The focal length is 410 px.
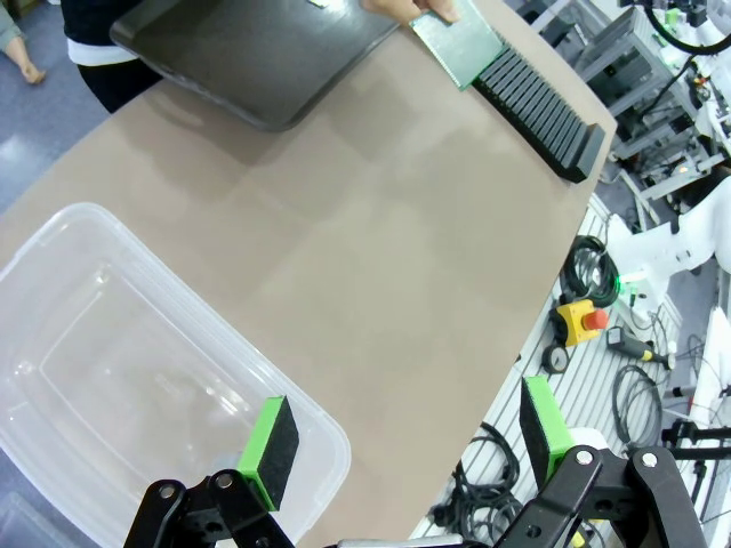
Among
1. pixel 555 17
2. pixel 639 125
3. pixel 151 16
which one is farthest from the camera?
pixel 639 125

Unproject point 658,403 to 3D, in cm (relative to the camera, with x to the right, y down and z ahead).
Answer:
(75.5, 31.8, 84.9)

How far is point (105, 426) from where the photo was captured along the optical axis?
0.34m

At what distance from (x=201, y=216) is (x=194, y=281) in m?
0.07

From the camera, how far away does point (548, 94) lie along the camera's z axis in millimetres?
703

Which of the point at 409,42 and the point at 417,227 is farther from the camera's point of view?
the point at 409,42

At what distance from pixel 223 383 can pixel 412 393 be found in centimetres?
21.5

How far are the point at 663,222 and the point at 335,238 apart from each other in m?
3.05

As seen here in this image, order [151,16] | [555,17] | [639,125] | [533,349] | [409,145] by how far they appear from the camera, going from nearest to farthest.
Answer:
[151,16] < [409,145] < [533,349] < [555,17] < [639,125]

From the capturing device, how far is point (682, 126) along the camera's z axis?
179.1 cm

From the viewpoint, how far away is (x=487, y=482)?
0.63 m

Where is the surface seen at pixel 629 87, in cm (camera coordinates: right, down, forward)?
(179.2, -130.8, 219.3)

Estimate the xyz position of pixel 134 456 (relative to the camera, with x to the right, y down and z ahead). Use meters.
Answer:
(-0.229, 0.174, 0.342)

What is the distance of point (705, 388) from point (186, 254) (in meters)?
1.23

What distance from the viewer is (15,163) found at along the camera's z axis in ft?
3.61

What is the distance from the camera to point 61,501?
0.23m

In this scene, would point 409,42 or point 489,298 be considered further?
point 409,42

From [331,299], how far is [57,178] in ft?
1.16

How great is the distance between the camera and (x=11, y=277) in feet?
0.83

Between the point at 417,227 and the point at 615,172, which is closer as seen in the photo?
the point at 417,227

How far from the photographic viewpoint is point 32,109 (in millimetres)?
1158

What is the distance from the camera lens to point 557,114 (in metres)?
0.69

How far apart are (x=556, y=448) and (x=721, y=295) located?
13.175ft
